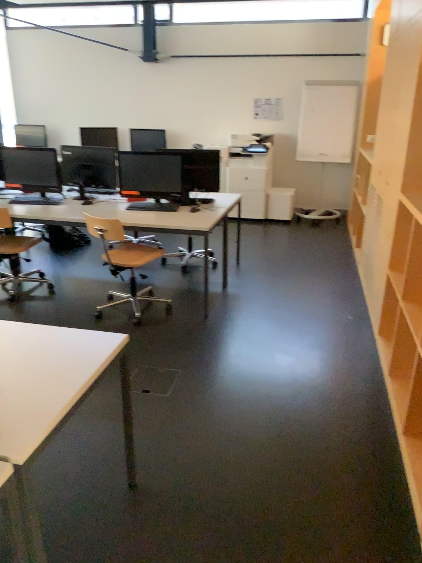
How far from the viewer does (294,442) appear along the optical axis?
2.33m

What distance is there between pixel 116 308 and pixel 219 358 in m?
0.99

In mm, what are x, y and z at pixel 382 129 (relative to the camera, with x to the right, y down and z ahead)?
(1388, -1171, 3764)

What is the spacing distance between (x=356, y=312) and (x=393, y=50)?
2.02m

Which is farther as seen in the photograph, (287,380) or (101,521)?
(287,380)

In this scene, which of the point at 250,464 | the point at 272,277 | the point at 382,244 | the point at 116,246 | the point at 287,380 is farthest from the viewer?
the point at 272,277

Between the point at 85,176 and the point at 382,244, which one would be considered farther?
the point at 85,176

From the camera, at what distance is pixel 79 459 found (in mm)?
2186

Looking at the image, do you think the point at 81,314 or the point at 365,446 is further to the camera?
the point at 81,314

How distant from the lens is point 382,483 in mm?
2078

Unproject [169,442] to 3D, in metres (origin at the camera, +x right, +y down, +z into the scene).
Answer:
(-0.20, 0.83, 2.32)

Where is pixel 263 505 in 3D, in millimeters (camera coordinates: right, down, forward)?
(224, 962, 1952)

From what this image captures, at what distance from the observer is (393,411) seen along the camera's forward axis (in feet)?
8.34

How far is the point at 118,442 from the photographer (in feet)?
7.58

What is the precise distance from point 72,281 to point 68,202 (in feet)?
2.65

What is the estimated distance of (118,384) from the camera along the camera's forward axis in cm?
280

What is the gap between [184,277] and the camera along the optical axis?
4.49 meters

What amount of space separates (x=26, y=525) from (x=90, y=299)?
9.19 feet

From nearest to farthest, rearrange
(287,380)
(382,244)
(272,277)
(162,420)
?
(162,420) < (287,380) < (382,244) < (272,277)

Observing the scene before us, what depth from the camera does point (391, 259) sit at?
10.2 ft

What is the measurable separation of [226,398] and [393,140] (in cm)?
221

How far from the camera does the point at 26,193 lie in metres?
4.18

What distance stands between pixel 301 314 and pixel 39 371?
252cm
